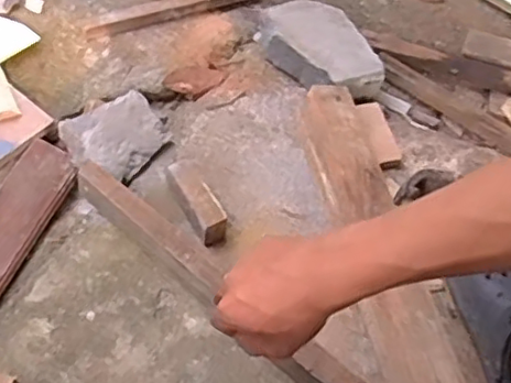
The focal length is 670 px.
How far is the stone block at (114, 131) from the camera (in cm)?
99.4
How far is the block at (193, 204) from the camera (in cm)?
94.0
